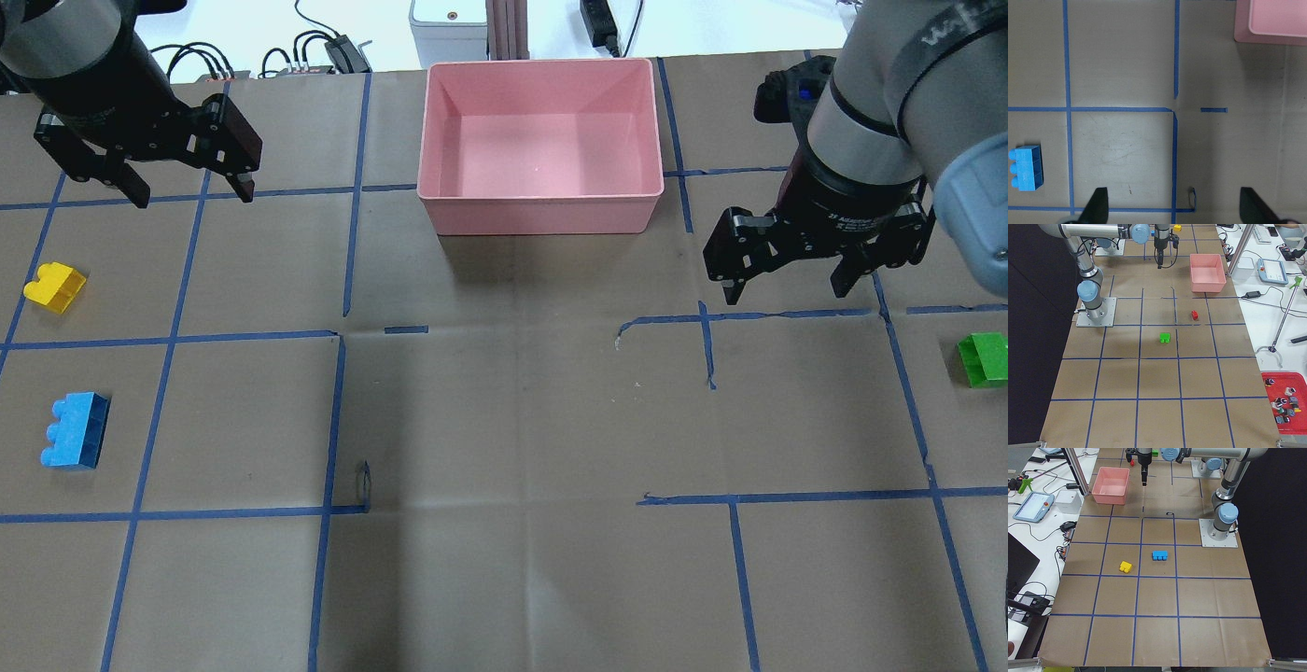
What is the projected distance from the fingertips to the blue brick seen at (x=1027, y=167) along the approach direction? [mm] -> 297 mm.
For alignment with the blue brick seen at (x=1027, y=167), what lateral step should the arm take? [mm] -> Left by 300 mm.
